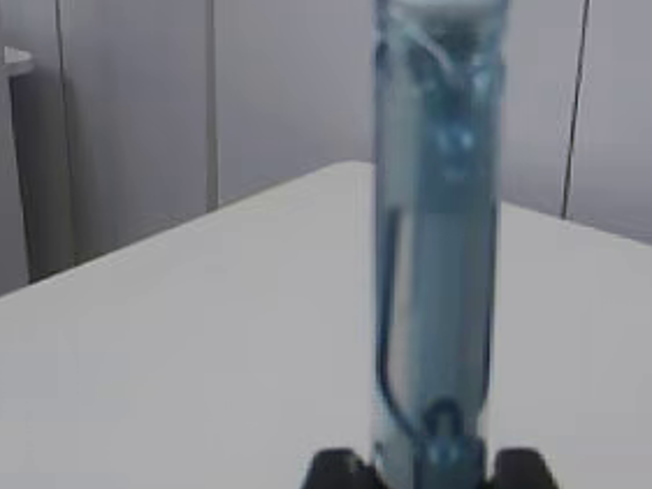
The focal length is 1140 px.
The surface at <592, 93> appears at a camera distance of 1.02 meters.
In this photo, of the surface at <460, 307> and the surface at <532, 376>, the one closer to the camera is the surface at <460, 307>.
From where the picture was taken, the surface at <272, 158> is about 1.31 meters away.
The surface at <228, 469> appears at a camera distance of 0.68 meters.
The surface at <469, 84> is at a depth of 0.09 meters.
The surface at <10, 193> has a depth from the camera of 1.48 meters.
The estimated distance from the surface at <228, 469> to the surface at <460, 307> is 0.59 meters.
